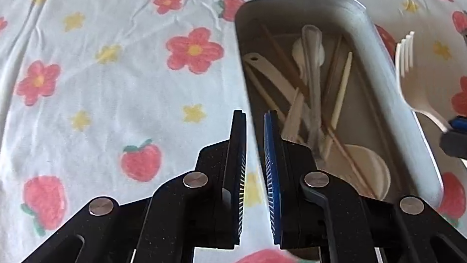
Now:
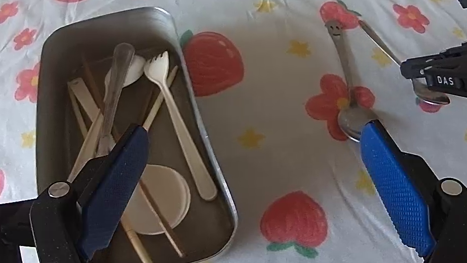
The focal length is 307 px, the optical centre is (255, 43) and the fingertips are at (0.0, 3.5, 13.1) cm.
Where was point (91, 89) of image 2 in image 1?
[284, 67]
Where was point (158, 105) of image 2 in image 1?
[344, 88]
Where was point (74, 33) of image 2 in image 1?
[259, 7]
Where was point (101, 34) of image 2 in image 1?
[282, 12]
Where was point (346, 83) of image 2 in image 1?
out of view
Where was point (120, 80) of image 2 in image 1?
[313, 61]
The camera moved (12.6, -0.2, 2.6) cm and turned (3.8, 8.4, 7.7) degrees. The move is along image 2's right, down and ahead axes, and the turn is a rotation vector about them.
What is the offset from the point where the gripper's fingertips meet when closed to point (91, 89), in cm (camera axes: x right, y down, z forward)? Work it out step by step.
Same point in image 1: (284, 67)
Lens distortion: too large to triangulate
Depth by eye: about 22.6 cm
Right of the camera: about -13.5 cm
Down from the camera: about 3.7 cm
From the fingertips = (right, down, depth) - fingertips = (-13.5, 3.7, 22.6) - (0.0, 3.5, 13.1) = (-13.5, 0.2, 9.5) cm
If I closed now, would that point be between the fingertips? no
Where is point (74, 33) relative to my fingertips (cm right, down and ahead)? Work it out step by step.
Same point in image 1: (259, 7)
Lens distortion: too large to triangulate
Depth by eye: about 24.3 cm
Right of the camera: about -16.3 cm
Down from the camera: about -1.0 cm
From the fingertips = (right, down, depth) - fingertips = (-16.3, -1.0, 24.3) - (0.0, 3.5, 13.1) = (-16.3, -4.5, 11.2) cm
If I closed now, would that point be between the fingertips? no
